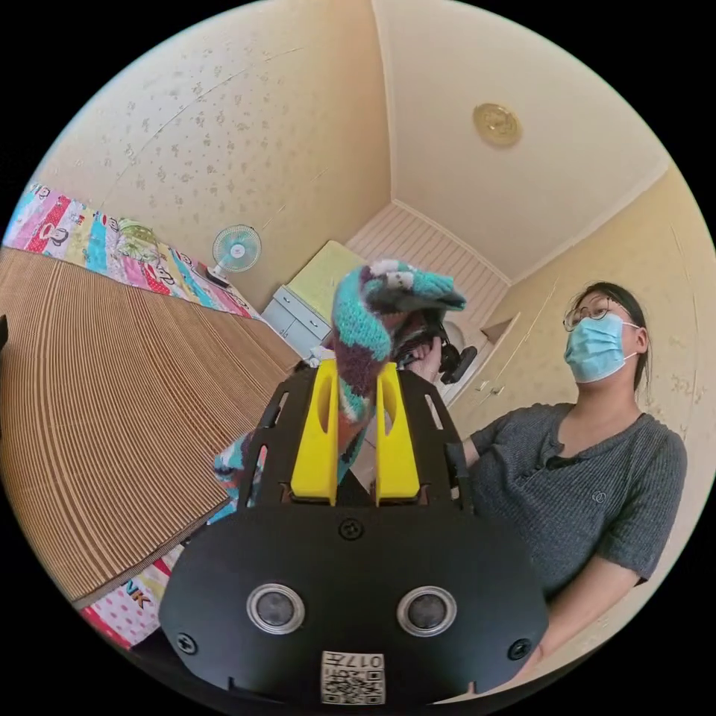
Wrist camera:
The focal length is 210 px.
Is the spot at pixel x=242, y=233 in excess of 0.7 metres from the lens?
Yes
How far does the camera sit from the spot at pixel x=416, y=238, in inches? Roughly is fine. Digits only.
127
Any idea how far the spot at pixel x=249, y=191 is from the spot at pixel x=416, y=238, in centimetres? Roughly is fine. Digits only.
280
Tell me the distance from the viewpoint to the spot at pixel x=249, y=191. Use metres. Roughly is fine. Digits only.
1.39
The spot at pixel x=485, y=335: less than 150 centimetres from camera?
No
